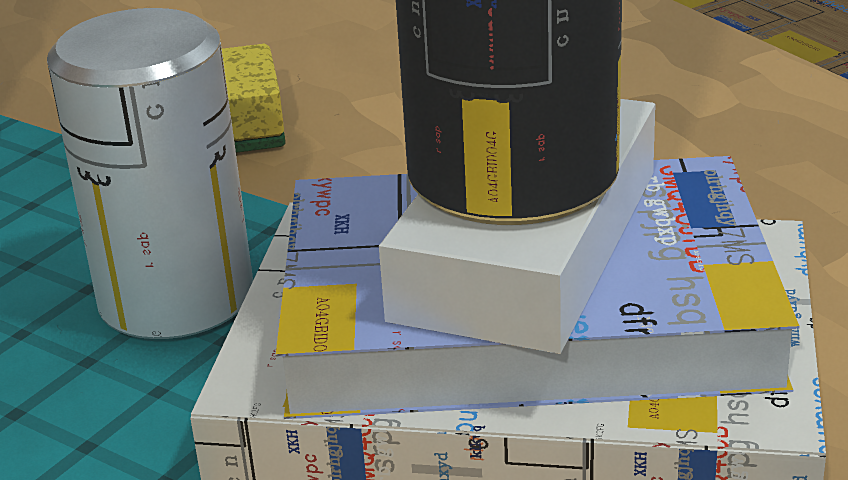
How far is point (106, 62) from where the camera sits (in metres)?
0.549

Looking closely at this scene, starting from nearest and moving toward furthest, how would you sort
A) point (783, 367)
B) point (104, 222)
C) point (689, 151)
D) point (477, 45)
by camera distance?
point (477, 45) → point (783, 367) → point (104, 222) → point (689, 151)

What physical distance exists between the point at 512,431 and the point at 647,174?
5.12 inches

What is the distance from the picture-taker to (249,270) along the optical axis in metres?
0.620

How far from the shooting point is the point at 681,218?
0.554m

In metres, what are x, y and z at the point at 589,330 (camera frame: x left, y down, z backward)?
(-0.055, 0.030, -0.496)

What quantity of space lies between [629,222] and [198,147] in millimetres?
166

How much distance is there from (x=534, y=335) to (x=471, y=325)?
22mm

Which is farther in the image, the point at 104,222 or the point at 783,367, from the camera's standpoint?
the point at 104,222

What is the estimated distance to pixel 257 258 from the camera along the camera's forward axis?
657mm

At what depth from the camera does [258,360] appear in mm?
538

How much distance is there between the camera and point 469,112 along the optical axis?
1.545 ft

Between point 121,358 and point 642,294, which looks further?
point 121,358

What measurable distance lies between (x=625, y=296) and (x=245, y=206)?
0.243 meters

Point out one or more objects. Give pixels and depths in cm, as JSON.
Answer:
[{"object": "can", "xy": [153, 170], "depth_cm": 56.1}]

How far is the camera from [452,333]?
497 millimetres

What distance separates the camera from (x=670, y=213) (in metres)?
0.557

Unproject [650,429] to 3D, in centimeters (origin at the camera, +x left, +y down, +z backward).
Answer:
(-7.5, 6.3, -49.3)
